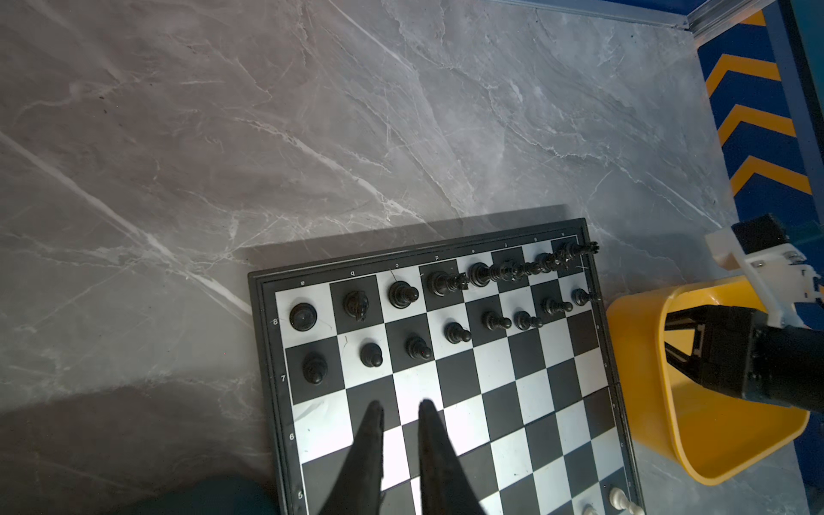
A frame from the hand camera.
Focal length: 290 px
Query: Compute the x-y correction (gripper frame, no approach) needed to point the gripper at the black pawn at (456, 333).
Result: To line the gripper up with the black pawn at (456, 333) in its own frame, it should move 44 mm right and 64 mm down.
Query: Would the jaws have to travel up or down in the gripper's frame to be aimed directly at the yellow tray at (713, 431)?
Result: To aim directly at the yellow tray at (713, 431), the end effector must shift, in its own frame, down.
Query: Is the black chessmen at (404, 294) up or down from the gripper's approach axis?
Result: In the gripper's own frame, the vertical direction toward the black chessmen at (404, 294) is down.
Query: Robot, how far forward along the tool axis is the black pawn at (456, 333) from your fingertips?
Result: Estimated 110 mm.
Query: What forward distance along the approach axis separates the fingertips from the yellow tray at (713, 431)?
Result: 134 mm forward.
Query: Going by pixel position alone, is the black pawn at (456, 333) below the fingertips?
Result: No.
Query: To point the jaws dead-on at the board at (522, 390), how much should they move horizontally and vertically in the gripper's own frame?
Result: Aligning the claw with the board at (522, 390) in the end effector's frame takes 107 mm right and 126 mm down.
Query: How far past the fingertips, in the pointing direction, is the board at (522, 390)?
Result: Close to 112 mm.
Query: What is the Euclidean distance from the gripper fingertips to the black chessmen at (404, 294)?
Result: The fingertips are 110 mm from the black chessmen at (404, 294).
